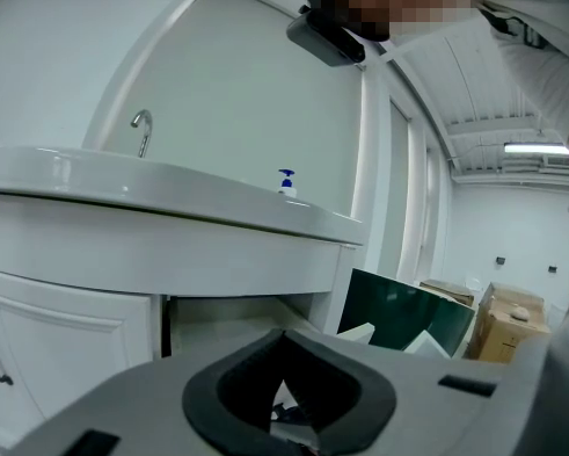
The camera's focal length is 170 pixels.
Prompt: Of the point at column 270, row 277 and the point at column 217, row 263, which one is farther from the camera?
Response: I'd go with the point at column 270, row 277.

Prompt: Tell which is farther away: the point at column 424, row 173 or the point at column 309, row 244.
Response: The point at column 424, row 173, I'd say.

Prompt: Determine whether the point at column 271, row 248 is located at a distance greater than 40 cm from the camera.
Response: No.

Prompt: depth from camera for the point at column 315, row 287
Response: Its depth is about 30.3 cm.

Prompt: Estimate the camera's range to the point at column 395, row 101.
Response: Roughly 175.3 cm.

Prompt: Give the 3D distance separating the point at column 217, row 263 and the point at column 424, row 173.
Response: Just about 257.3 cm.

